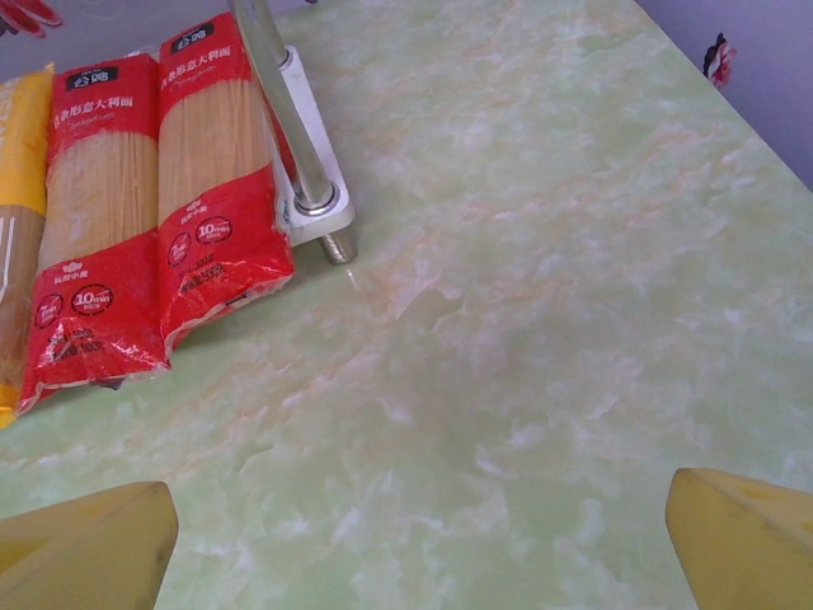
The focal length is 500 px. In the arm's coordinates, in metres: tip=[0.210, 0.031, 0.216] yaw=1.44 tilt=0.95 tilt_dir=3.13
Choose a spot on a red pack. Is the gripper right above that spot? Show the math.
Red pack: at (94, 333)
Going straight down, the gripper lands at: (481, 553)
Offset right in the image ~ -0.196 m
Offset up in the image ~ 0.106 m
Image right, in the arm's axes = (cos(yaw), sin(yaw)) = (cos(1.44), sin(1.44)) = (0.130, 0.991)
Image up, in the arm's axes = (-sin(yaw), cos(yaw)) = (-0.991, 0.130)
Move = offset right * image right + offset up * image up = -0.196 * (0.130, 0.991) + 0.106 * (-0.991, 0.130) = (-0.131, -0.180) m
Goal = tip + move = (0.210, 0.031) + (-0.131, -0.180) = (0.079, -0.149) m
Length of the move = sqrt((-0.131)**2 + (-0.180)**2) = 0.223 m
Lined up (within 0.02 m)? 0.223 >= 0.02, so no
